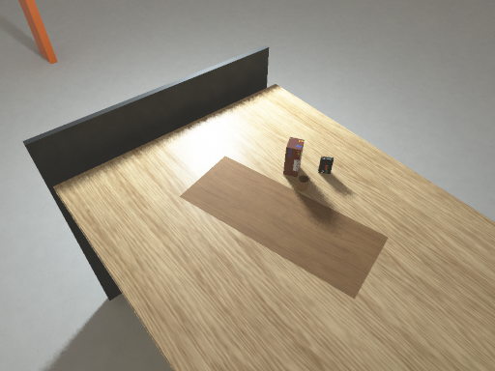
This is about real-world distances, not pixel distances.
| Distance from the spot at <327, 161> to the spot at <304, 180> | 0.087 m |
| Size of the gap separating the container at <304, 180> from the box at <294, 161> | 0.026 m |
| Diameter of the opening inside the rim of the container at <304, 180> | 0.028 m |
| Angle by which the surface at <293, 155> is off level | 90° |
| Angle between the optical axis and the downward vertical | 43° |
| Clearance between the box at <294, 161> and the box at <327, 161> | 0.054 m |
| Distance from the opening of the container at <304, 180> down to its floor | 0.031 m |
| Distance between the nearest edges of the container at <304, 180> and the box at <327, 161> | 0.065 m |
